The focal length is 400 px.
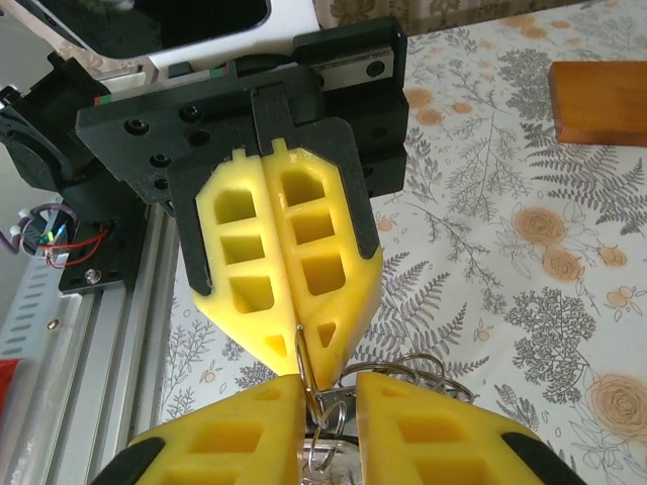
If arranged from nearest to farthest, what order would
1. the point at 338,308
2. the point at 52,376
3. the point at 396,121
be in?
1. the point at 338,308
2. the point at 396,121
3. the point at 52,376

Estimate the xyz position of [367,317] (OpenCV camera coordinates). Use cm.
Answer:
(1.1, 2.0, 10.5)

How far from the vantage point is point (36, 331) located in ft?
1.109

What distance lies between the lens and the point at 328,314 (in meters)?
0.098

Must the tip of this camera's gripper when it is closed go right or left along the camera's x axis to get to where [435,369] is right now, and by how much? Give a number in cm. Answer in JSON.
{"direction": "right", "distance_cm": 7.5}

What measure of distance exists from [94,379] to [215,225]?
27.7 centimetres

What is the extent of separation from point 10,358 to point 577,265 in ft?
1.537

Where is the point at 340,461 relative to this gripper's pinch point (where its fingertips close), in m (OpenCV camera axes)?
(0.007, 0.103, 0.154)

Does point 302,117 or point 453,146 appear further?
point 453,146

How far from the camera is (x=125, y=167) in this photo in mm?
125

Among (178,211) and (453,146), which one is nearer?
(178,211)

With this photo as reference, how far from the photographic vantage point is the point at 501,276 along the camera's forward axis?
31.0cm

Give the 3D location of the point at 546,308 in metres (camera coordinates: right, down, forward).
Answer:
(0.162, 0.049, 0.289)

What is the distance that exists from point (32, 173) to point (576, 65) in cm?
54.5

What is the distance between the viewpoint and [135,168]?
0.126 meters

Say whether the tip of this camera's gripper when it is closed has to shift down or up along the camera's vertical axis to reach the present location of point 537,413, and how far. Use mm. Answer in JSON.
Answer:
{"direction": "down", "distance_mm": 74}

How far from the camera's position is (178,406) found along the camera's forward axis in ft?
0.930

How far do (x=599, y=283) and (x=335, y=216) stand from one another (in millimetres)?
284

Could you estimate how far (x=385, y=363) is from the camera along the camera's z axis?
0.278 metres

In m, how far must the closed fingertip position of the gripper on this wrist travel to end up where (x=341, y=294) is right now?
0.023

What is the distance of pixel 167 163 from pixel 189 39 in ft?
0.133

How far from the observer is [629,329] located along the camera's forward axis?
27.2cm

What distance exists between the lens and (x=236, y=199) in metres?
0.107

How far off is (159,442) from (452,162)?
1.247ft

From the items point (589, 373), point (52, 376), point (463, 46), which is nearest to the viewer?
point (589, 373)

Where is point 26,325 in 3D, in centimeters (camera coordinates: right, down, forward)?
(-26.4, 7.4, 34.4)

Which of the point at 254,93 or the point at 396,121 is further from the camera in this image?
the point at 396,121
